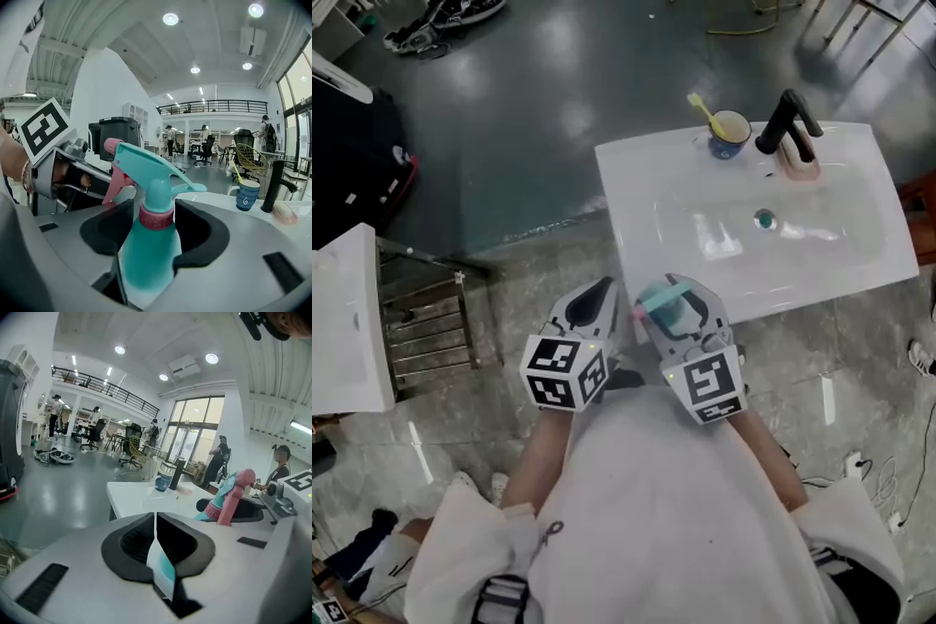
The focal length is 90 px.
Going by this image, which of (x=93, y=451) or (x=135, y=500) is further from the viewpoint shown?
(x=93, y=451)

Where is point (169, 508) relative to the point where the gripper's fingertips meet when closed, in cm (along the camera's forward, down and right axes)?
(23.3, 10.4, 4.6)

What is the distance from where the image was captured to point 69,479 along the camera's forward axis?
0.940m

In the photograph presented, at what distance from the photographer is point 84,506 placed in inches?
27.83

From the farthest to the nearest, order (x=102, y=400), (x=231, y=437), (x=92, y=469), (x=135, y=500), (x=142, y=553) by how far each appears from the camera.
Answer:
(x=102, y=400)
(x=231, y=437)
(x=92, y=469)
(x=135, y=500)
(x=142, y=553)

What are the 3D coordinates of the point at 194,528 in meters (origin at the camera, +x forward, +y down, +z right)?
(0.066, 0.051, 0.033)

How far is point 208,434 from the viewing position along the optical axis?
153.94 inches

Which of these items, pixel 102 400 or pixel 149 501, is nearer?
pixel 149 501

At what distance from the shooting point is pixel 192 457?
174.61 inches

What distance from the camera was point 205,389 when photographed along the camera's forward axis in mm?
3482

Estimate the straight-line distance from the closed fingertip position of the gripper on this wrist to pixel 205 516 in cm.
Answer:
6.9

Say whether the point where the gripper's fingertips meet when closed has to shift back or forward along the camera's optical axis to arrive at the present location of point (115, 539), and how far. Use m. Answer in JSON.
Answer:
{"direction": "back", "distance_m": 0.058}

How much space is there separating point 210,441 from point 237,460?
4.933ft

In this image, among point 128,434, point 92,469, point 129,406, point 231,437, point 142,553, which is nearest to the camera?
point 142,553

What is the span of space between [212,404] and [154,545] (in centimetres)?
566.5

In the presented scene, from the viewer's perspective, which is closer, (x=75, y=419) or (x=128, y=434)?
(x=128, y=434)

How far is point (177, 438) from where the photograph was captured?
510.7 cm

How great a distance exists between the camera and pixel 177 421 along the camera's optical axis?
513.2cm

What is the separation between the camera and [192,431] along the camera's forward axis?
4460 millimetres

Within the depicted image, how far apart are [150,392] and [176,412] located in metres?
2.222

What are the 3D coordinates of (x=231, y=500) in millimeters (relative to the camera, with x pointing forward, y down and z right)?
(87, 38, 88)

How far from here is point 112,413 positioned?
4.408 meters

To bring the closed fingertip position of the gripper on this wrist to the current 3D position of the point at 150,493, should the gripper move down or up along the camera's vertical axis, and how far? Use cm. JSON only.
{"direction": "down", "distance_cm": 6.0}

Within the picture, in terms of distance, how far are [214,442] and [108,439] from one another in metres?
4.444

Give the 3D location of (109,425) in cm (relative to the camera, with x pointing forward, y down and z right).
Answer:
(437.7, -232.9, -251.1)

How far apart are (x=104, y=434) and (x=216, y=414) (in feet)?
16.852

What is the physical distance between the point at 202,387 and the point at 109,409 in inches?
197.86
